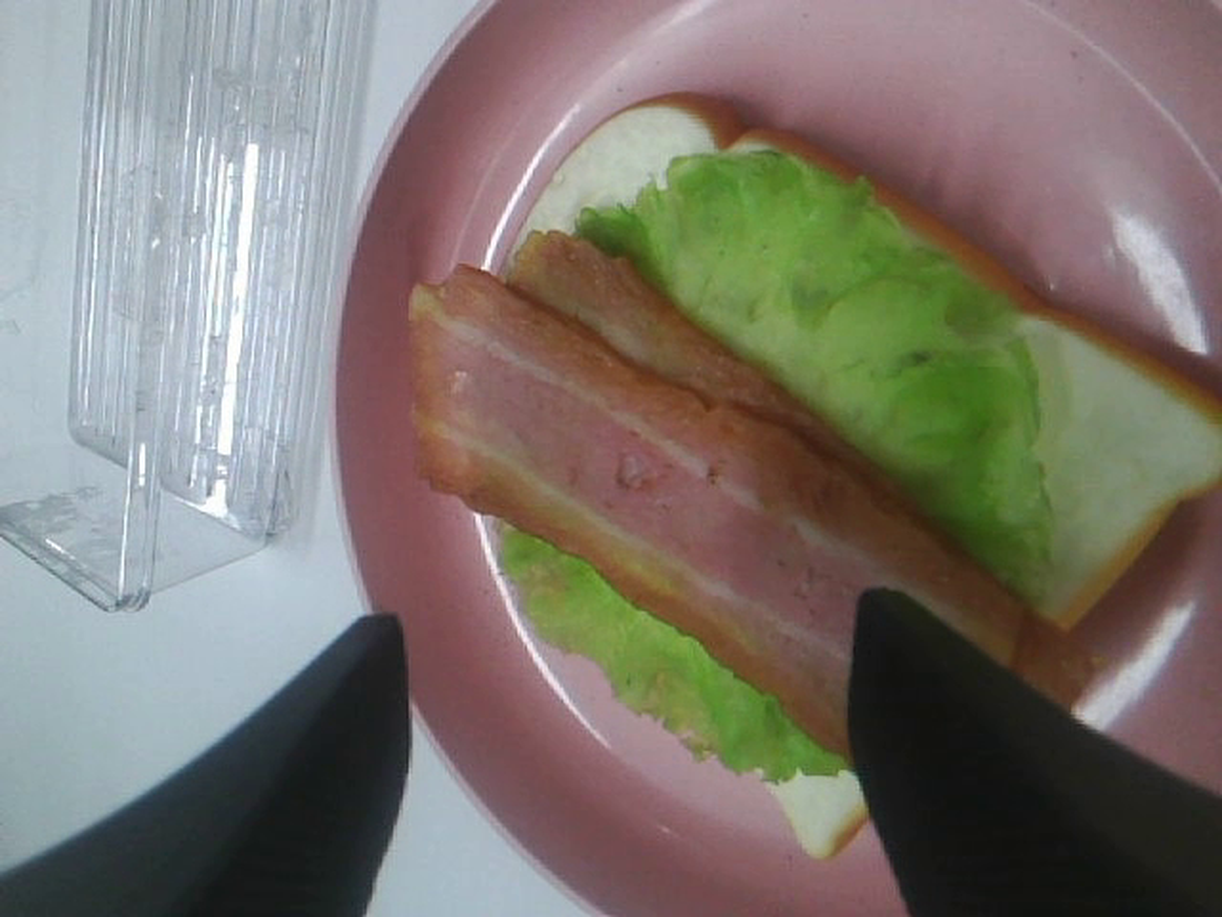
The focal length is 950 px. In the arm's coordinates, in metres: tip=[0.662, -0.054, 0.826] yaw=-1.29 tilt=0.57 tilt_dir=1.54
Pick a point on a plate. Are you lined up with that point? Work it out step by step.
Plate: pixel (1051, 125)
Going straight down, the gripper lands at: (772, 549)
Gap right in the picture: about 0.035 m
Gap up in the picture: about 0.073 m
Picture right, in the arm's axes = (cos(yaw), sin(yaw)) = (cos(-1.29), sin(-1.29)) = (0.277, -0.961)
Picture up, in the arm's axes = (-sin(yaw), cos(yaw)) = (0.961, 0.277)
Move = gap right * picture right + gap up * picture up = 0.035 * (0.277, -0.961) + 0.073 * (0.961, 0.277) = (0.080, -0.013) m
New position = tip + move = (0.662, -0.054) + (0.080, -0.013) = (0.742, -0.067) m
Length of the move = sqrt(0.080^2 + (-0.013)^2) = 0.081 m
Lined up (within 0.02 m)? 0.081 >= 0.02, so no
